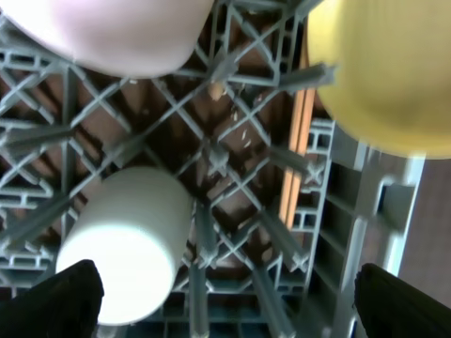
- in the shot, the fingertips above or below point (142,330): Above.
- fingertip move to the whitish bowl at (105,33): Left 53 millimetres; up 67 millimetres; forward 74 millimetres.
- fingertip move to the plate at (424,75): Right 101 millimetres; up 47 millimetres; forward 90 millimetres.
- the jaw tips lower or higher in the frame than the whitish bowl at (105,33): Lower.
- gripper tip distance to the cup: 69 millimetres.
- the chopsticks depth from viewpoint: 232 millimetres.
